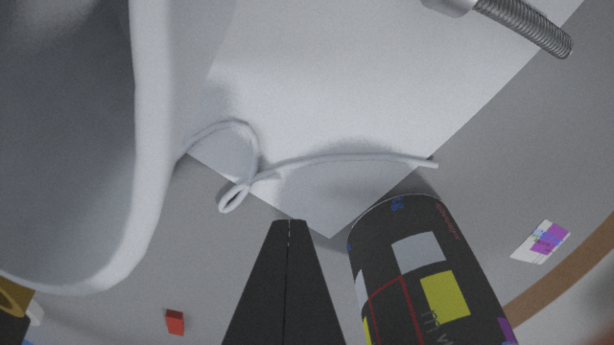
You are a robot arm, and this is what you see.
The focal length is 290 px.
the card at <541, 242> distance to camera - 0.23 meters
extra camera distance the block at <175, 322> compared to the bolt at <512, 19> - 0.15 meters
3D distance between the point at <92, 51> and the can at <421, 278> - 0.17 meters
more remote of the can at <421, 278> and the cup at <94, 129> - the can
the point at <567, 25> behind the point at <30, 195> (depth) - 0.07 meters
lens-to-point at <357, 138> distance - 0.15 meters
